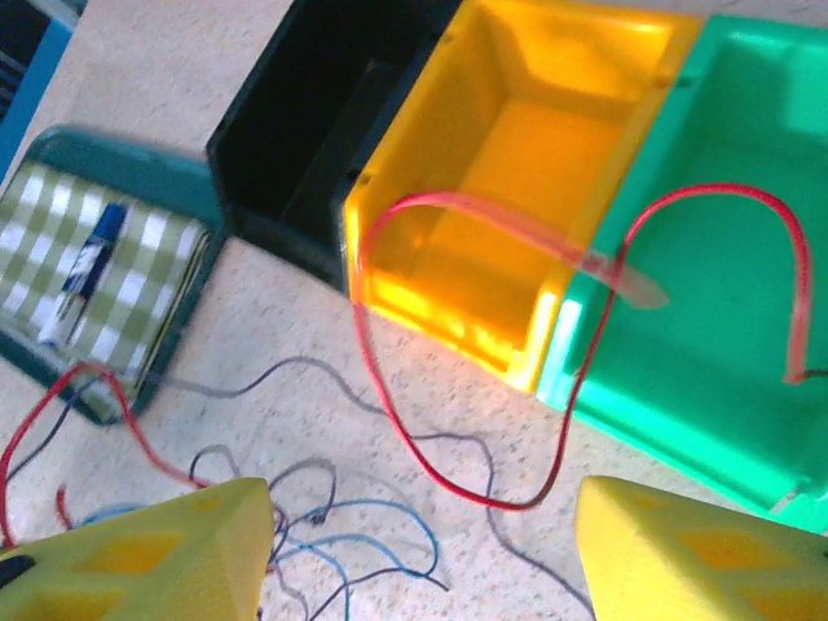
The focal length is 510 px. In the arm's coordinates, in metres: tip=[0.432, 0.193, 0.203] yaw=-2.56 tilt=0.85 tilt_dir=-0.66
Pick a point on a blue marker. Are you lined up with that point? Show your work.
Blue marker: pixel (87, 268)
Spot straight below the gripper: (551, 493)
Offset right in the picture ≈ -0.356 m
Offset up in the picture ≈ 0.177 m
Picture right, in the arm's axes = (cos(yaw), sin(yaw)) = (cos(-2.56), sin(-2.56)) = (-0.836, -0.549)
Picture up, in the arm's axes = (-sin(yaw), cos(yaw)) = (0.549, -0.836)
Move = offset right * picture right + offset up * picture up = -0.356 * (-0.836, -0.549) + 0.177 * (0.549, -0.836) = (0.395, 0.047) m
Goal = tip + move = (0.432, 0.193) + (0.395, 0.047) = (0.827, 0.240) m
Length of the move = sqrt(0.395^2 + 0.047^2) = 0.398 m
Lined up (within 0.02 m)? 0.398 >= 0.02, so no
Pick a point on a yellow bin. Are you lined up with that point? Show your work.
Yellow bin: pixel (531, 109)
Spot straight below the gripper: (551, 493)
Offset right in the picture ≈ 0.010 m (measured in the arm's xy plane; from this camera angle, the point appears left of the landing spot)
Offset up in the picture ≈ 0.232 m
Picture right, in the arm's axes = (cos(yaw), sin(yaw)) = (cos(-2.56), sin(-2.56)) = (-0.836, -0.549)
Picture up, in the arm's axes = (-sin(yaw), cos(yaw)) = (0.549, -0.836)
Move = offset right * picture right + offset up * picture up = 0.010 * (-0.836, -0.549) + 0.232 * (0.549, -0.836) = (0.119, -0.199) m
Goal = tip + move = (0.432, 0.193) + (0.119, -0.199) = (0.551, -0.006) m
Length of the move = sqrt(0.119^2 + (-0.199)^2) = 0.232 m
Lined up (within 0.02 m)? 0.232 >= 0.02, so no
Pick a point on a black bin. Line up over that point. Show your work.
Black bin: pixel (317, 102)
Spot straight below the gripper: (551, 493)
Offset right in the picture ≈ -0.134 m
Offset up in the picture ≈ 0.263 m
Picture right, in the arm's axes = (cos(yaw), sin(yaw)) = (cos(-2.56), sin(-2.56)) = (-0.836, -0.549)
Picture up, in the arm's axes = (-sin(yaw), cos(yaw)) = (0.549, -0.836)
Move = offset right * picture right + offset up * picture up = -0.134 * (-0.836, -0.549) + 0.263 * (0.549, -0.836) = (0.256, -0.146) m
Goal = tip + move = (0.432, 0.193) + (0.256, -0.146) = (0.688, 0.047) m
Length of the move = sqrt(0.256^2 + (-0.146)^2) = 0.295 m
Lined up before the move (within 0.02 m)? 0.295 >= 0.02, so no
